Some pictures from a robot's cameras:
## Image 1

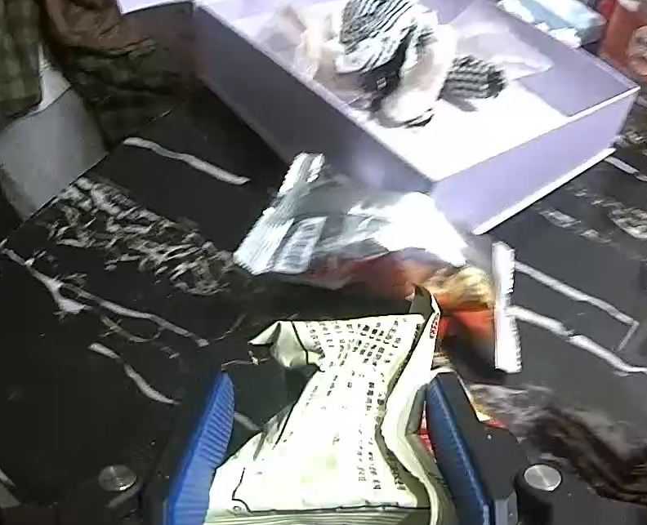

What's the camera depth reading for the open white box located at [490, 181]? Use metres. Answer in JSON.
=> {"value_m": 0.227}
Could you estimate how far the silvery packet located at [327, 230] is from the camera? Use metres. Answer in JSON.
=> {"value_m": 0.187}
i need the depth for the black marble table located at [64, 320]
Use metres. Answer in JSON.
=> {"value_m": 0.205}
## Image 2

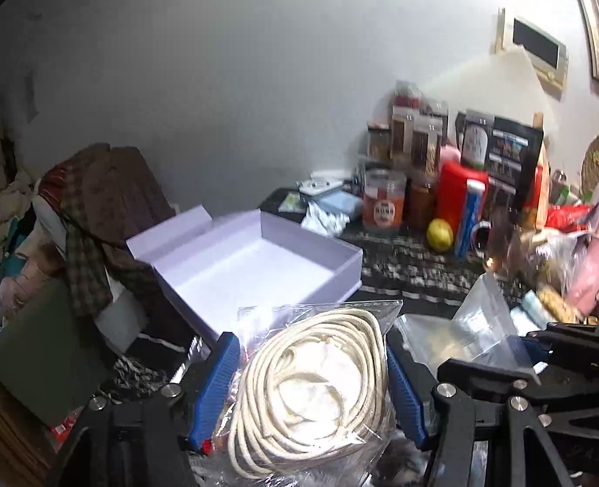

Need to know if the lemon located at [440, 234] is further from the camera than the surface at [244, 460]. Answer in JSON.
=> {"value": true}
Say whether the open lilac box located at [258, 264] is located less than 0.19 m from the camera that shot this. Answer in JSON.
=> {"value": false}
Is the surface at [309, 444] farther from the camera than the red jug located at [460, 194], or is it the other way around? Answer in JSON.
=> {"value": "red jug located at [460, 194]"}
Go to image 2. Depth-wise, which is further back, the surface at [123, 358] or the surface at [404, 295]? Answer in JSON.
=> {"value": "surface at [404, 295]"}
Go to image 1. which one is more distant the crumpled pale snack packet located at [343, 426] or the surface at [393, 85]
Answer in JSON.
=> {"value": "surface at [393, 85]"}
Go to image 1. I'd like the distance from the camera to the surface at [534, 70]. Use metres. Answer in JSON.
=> {"value_m": 0.343}
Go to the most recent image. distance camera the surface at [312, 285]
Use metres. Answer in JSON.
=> {"value_m": 0.392}
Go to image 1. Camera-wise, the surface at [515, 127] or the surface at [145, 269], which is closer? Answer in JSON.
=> {"value": "surface at [145, 269]"}
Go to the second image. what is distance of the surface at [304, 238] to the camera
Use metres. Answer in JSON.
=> {"value_m": 0.441}
